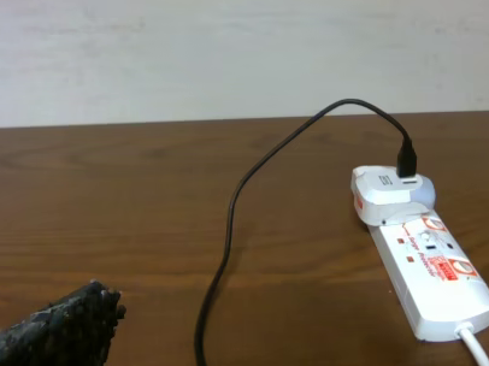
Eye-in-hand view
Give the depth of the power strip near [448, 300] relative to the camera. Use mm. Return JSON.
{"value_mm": 278}

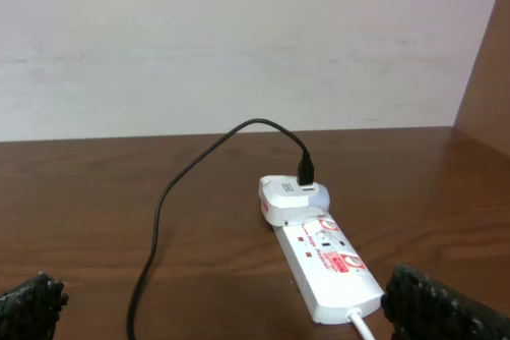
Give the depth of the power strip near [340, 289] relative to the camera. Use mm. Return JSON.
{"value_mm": 278}

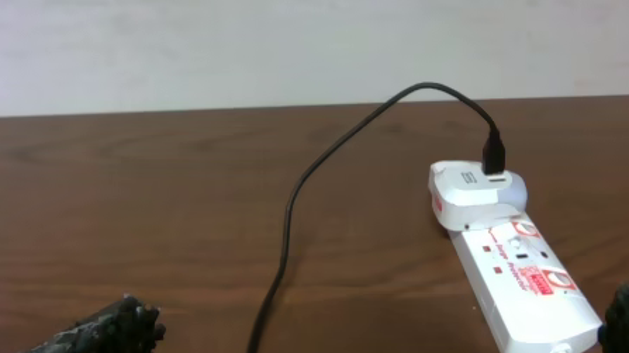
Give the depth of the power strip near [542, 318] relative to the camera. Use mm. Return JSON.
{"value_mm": 278}

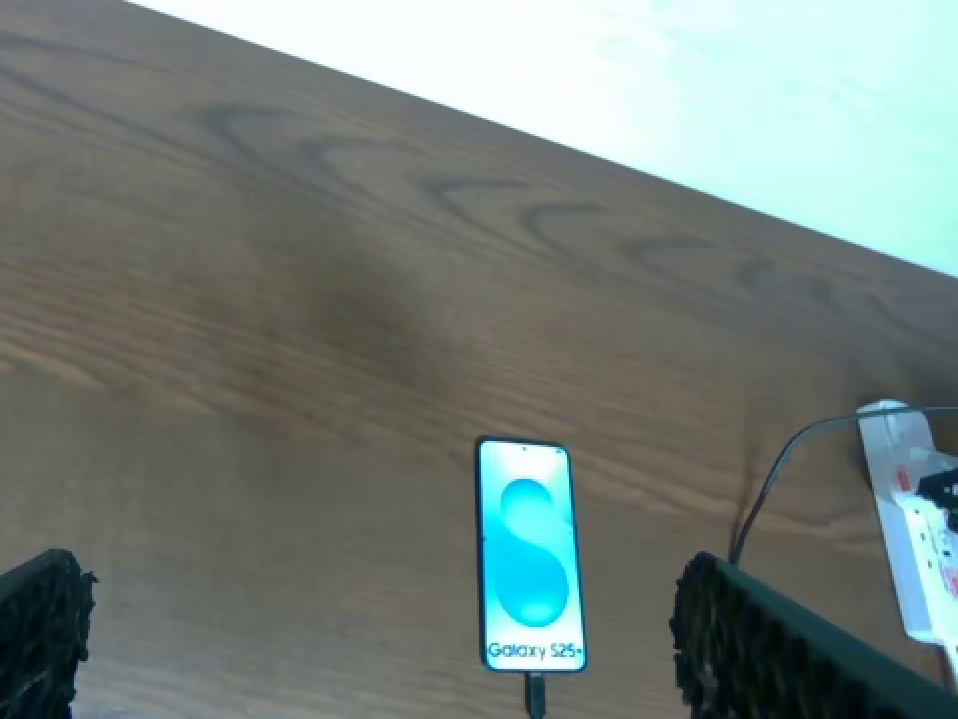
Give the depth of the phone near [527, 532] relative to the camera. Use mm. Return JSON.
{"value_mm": 467}

